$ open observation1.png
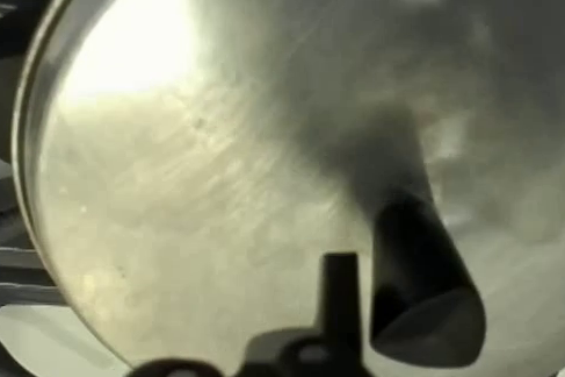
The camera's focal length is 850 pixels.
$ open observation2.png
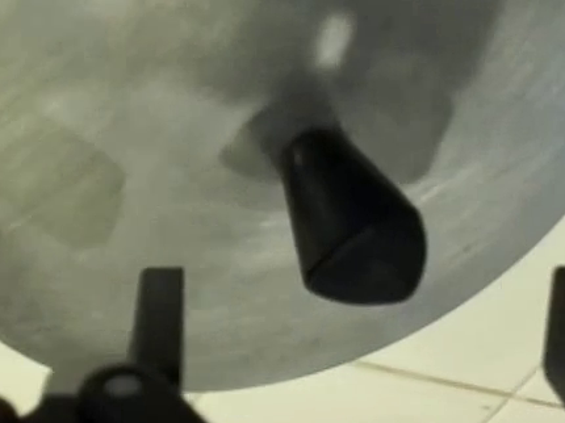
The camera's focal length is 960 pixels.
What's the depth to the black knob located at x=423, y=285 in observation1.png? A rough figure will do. 157 millimetres
